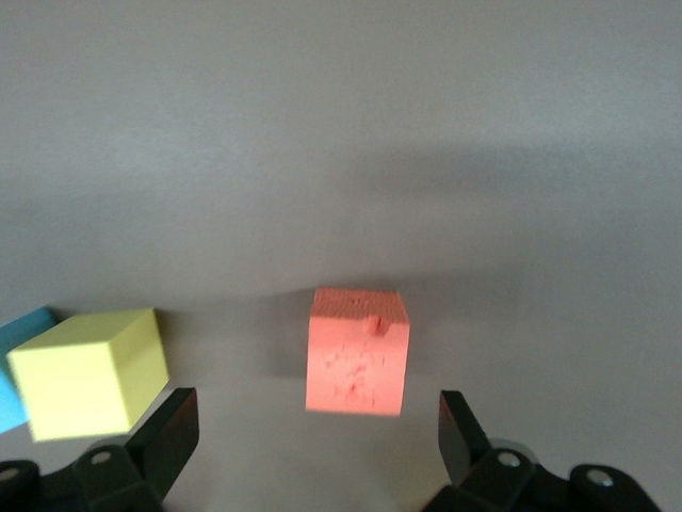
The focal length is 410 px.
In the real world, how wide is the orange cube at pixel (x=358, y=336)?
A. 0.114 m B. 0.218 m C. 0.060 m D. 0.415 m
C
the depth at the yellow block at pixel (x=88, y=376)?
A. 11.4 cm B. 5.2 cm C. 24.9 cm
C
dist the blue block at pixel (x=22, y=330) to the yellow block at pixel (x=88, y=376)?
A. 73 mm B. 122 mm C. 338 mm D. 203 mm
A
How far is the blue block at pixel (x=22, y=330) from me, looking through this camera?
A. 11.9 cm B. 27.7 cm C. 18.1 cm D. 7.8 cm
B
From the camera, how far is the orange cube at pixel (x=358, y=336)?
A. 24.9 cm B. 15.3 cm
A
